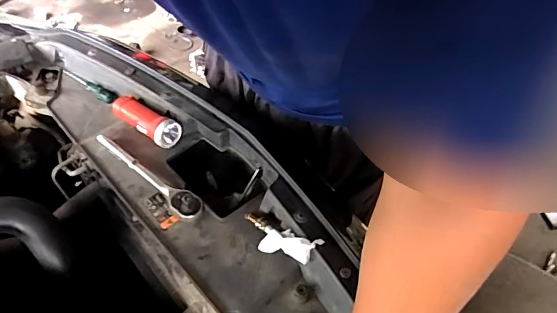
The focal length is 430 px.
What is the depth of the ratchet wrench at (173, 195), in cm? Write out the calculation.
Edge pixels: (96, 139), (202, 210)
True span across the line of sight ≈ 18.1 cm
Span in the image = √((202 − 96)² + (210 − 139)²) = 128 px
Depth = focal length × true span / span in the image = 430 × 18.1 / 128 = 60.8 cm
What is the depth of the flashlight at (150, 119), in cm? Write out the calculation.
Edge pixels: (116, 98), (178, 141)
True span across the line of sight ≈ 11.9 cm
Span in the image = √((178 − 116)² + (141 − 98)²) = 75 px
Depth = focal length × true span / span in the image = 430 × 11.9 / 75 = 68.2 cm
